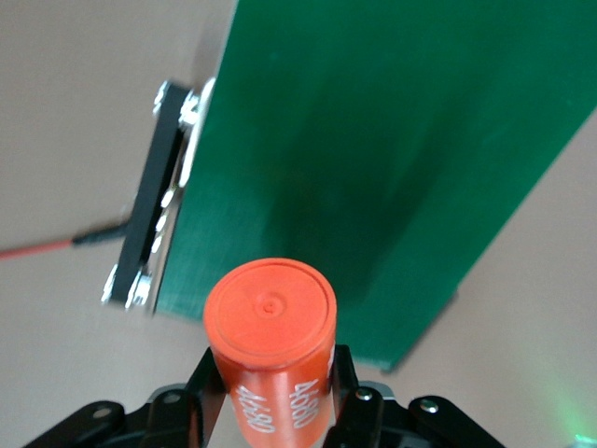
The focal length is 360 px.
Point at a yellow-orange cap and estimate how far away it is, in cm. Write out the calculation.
Position in the image: (270, 312)
Endpoints: (204, 313), (335, 313)
Size in pixels = 335 − 204 = 131 px
Real size ≈ 4.4 cm
Depth = focal length × real size / size in pixels = 360 × 4.4 / 131 = 12.1 cm
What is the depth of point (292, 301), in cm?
12.2
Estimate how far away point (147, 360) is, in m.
0.321
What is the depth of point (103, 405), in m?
0.108
